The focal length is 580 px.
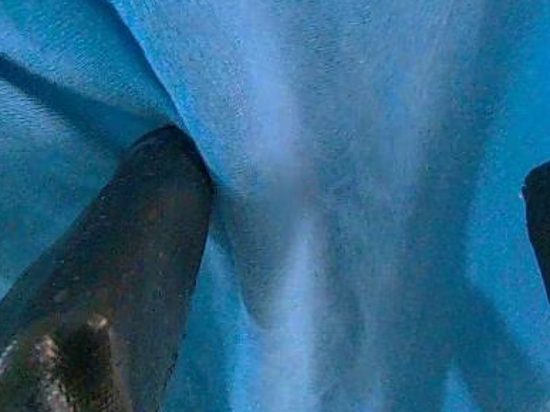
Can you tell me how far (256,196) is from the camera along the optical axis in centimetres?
9.9

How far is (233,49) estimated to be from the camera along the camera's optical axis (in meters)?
0.084

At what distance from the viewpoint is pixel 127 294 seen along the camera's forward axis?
0.067 m

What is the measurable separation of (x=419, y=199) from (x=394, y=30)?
0.130 feet

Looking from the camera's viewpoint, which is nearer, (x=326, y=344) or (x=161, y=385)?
(x=161, y=385)

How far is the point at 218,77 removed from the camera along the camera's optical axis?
0.085 metres

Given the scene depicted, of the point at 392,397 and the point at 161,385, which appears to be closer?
the point at 161,385

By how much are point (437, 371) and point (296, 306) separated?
5.2cm

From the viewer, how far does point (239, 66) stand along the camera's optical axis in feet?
0.282

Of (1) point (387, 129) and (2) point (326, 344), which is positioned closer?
(1) point (387, 129)

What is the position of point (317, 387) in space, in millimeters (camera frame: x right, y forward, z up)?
(10, 138, -42)

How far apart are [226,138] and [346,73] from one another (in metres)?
0.024

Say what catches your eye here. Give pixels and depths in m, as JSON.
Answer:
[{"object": "blue cloth", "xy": [354, 24], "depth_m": 0.092}]

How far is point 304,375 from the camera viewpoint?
0.134m

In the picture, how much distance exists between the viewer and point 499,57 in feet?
0.355

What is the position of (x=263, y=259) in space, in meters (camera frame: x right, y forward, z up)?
(-0.002, 0.108, -0.010)

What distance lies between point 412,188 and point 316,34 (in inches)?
1.72

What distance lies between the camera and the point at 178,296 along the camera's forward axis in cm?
8.4
